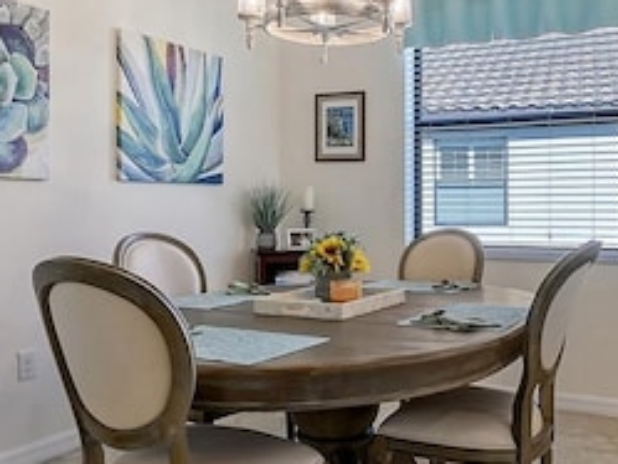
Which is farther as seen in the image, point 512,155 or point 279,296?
point 512,155

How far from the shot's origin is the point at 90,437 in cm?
183

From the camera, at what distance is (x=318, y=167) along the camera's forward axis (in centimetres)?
450

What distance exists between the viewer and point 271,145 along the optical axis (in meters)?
4.57

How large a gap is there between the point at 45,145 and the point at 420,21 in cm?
211

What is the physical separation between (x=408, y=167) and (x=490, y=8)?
1.02 metres

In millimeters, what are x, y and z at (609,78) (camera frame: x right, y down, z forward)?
(1594, -817, 3589)

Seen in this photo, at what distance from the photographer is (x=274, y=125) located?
4586 mm

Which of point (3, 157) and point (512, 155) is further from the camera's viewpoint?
point (512, 155)

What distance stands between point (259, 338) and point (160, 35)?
2271mm

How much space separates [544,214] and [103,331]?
2808 millimetres

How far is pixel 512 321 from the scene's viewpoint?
7.07 ft

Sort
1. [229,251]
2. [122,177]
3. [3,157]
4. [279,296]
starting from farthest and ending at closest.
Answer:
[229,251], [122,177], [3,157], [279,296]

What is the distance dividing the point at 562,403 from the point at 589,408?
0.14 m

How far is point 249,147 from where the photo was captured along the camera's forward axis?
4.39 metres

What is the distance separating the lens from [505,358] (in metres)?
1.99

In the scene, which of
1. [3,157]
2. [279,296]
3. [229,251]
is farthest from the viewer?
[229,251]

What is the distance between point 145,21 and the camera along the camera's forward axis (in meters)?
3.68

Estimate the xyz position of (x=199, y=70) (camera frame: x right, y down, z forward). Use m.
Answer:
(-0.58, -0.89, 3.98)

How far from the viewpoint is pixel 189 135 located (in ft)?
12.9

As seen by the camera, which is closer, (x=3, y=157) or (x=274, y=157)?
(x=3, y=157)

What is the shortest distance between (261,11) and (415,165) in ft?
6.47

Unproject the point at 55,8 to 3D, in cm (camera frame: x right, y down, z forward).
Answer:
(-109, -99, 324)
